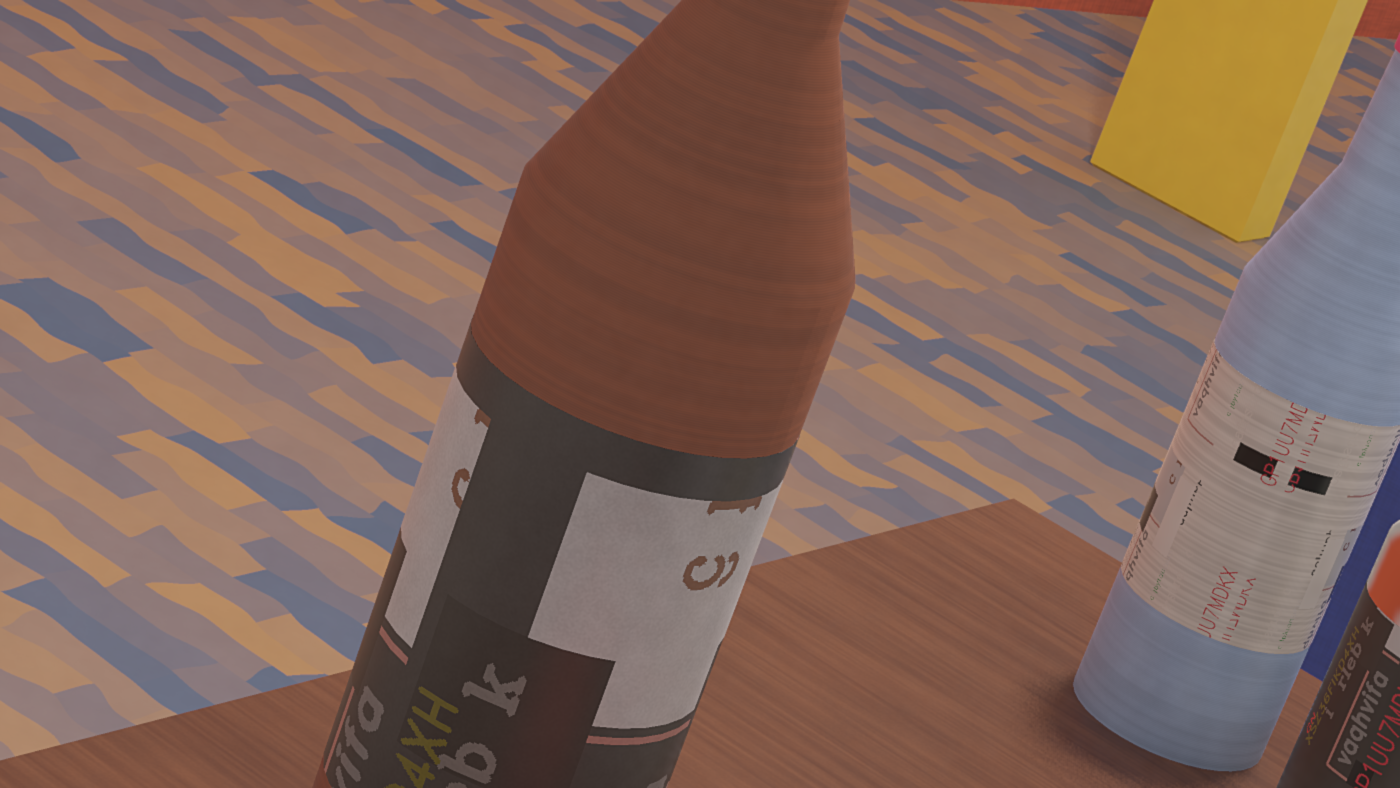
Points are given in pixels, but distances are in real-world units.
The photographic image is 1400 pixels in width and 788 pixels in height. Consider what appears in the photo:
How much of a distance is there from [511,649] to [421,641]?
2.3cm

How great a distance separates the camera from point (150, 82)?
3.578 m

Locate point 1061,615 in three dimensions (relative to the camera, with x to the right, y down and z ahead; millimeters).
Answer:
(112, 69, 1248)

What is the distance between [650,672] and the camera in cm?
87.2

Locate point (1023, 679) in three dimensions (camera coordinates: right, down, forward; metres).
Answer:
(0.096, 0.084, 1.192)

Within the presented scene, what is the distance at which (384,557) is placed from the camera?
9.268ft

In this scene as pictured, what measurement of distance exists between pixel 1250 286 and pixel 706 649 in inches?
12.44

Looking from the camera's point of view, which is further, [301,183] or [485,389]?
[301,183]

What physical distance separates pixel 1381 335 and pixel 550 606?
0.355 m

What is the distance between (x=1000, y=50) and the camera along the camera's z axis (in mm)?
4678

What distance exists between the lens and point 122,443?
2853mm

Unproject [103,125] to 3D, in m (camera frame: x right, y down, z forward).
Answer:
(-0.509, -0.229, 3.437)

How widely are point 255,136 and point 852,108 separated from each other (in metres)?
0.902

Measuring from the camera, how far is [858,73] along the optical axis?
4.383m

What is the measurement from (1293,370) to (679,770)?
0.215 m

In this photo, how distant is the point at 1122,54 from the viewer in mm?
4854

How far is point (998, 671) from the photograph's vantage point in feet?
3.909

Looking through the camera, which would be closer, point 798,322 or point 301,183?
point 798,322

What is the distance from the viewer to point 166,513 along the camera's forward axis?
277.1 centimetres
